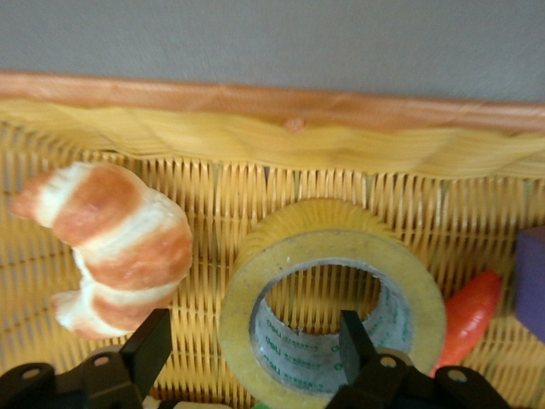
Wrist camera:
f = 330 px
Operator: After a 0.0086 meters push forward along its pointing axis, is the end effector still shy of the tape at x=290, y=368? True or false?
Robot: True.
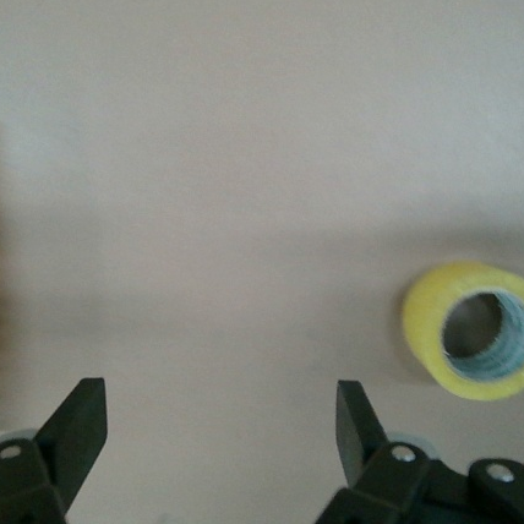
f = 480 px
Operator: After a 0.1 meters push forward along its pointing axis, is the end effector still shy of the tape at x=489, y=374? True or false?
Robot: True.
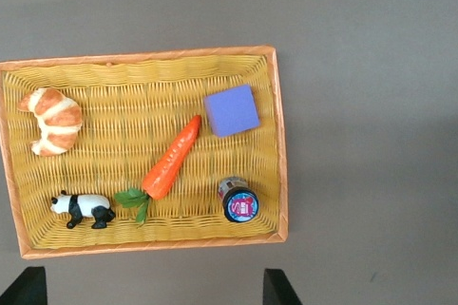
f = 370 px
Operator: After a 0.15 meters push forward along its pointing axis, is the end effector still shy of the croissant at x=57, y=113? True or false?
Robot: True.
